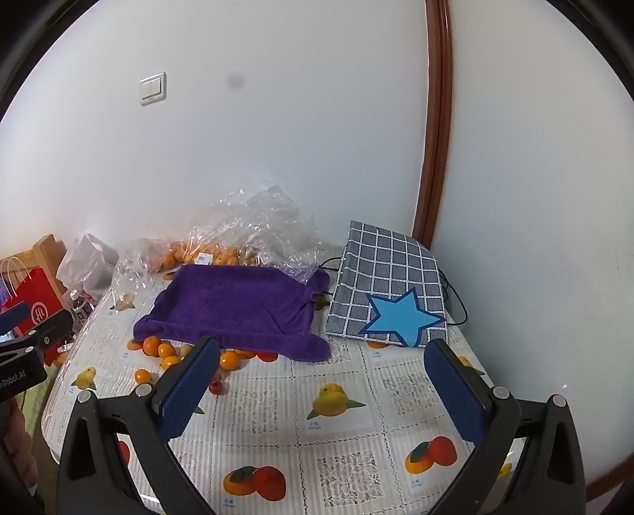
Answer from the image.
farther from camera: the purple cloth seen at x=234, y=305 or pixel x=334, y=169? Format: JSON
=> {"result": "pixel x=334, y=169"}
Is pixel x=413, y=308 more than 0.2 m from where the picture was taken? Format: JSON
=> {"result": true}
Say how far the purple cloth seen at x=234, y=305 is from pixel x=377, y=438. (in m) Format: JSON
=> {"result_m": 0.379}
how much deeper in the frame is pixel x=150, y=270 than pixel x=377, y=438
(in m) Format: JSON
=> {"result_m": 0.249}
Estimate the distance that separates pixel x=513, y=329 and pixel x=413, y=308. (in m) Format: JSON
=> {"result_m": 0.237}
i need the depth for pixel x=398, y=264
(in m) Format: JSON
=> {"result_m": 0.559}
